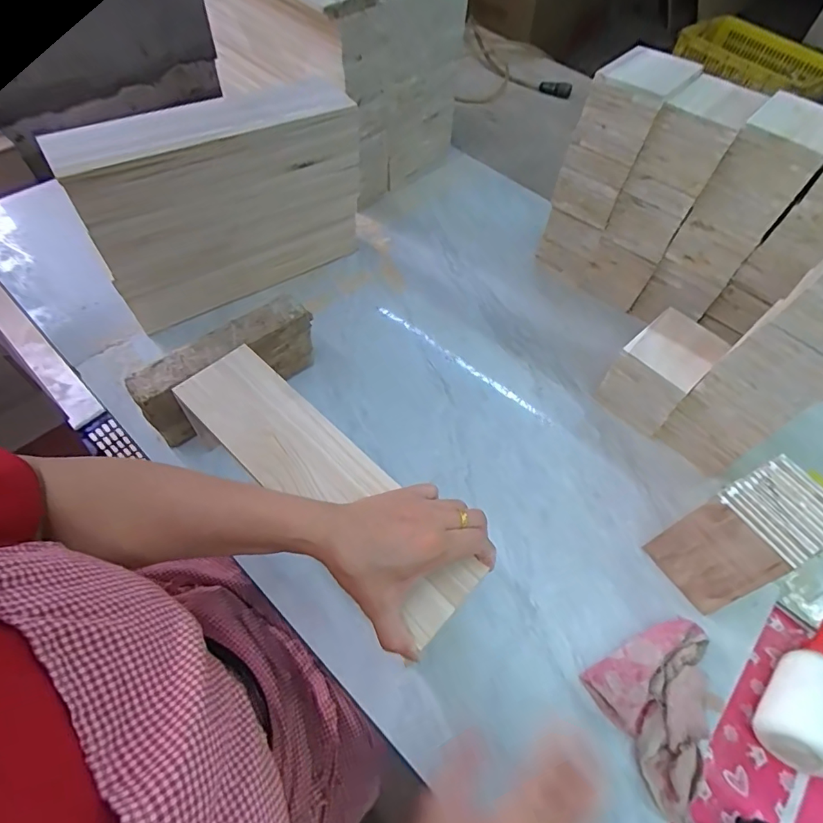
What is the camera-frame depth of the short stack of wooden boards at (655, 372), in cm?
62.6
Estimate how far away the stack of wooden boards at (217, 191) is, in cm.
63.6
